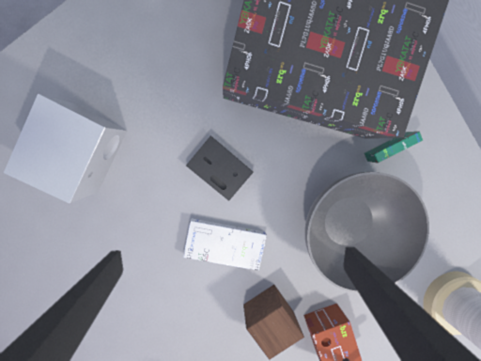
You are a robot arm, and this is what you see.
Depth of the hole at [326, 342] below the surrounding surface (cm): 0.7
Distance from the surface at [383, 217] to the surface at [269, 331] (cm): 21.4
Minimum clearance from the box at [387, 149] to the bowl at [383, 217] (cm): 1.7
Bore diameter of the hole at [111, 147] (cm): 3.3
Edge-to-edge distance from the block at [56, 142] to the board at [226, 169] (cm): 8.6
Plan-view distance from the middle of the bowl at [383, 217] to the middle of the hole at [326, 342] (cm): 15.7
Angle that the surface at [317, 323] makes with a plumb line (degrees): 0
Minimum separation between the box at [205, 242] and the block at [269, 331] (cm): 3.5
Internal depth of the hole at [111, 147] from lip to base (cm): 0.4
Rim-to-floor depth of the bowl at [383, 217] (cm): 5.3
